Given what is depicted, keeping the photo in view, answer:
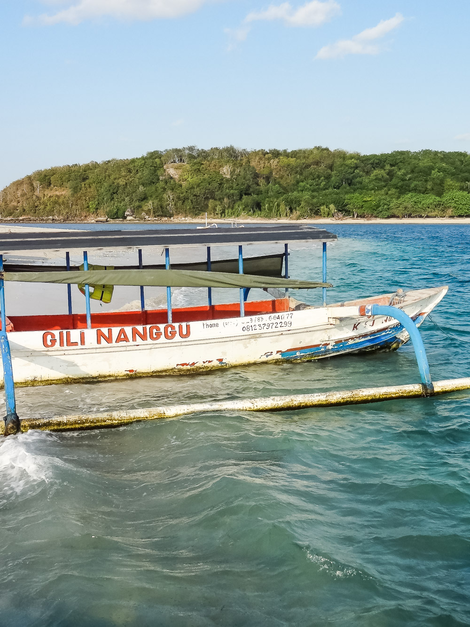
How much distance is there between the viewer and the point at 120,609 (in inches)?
191

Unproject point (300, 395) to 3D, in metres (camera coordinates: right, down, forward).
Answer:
(1.08, 1.37, 8.95)

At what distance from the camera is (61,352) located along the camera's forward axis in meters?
10.8

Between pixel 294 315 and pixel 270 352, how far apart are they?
98 cm

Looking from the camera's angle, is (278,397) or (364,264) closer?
(278,397)

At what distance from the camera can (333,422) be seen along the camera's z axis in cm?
885

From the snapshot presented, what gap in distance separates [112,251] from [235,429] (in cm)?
470

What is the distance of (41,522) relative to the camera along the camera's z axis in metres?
6.07

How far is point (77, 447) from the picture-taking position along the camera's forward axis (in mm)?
7898

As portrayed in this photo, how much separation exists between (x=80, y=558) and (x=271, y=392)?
5.59 metres

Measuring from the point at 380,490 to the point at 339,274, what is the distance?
26.4m

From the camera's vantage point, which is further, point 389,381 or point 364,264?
point 364,264

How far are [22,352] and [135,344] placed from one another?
2.21 metres

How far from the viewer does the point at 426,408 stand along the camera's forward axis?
30.8 feet

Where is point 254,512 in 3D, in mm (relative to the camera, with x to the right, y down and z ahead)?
(226, 2307, 6234)

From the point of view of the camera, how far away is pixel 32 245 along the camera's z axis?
10734 mm

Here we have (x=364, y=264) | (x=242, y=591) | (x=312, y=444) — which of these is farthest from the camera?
(x=364, y=264)

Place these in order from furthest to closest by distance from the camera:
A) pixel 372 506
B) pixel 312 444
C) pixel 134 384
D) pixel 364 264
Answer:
pixel 364 264 > pixel 134 384 > pixel 312 444 > pixel 372 506

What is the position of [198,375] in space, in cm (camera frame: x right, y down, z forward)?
(-80, 133, 1165)

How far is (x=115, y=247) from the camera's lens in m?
11.2

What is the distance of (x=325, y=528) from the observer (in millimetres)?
5961

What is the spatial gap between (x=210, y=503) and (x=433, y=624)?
8.87 feet

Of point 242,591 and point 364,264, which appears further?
point 364,264
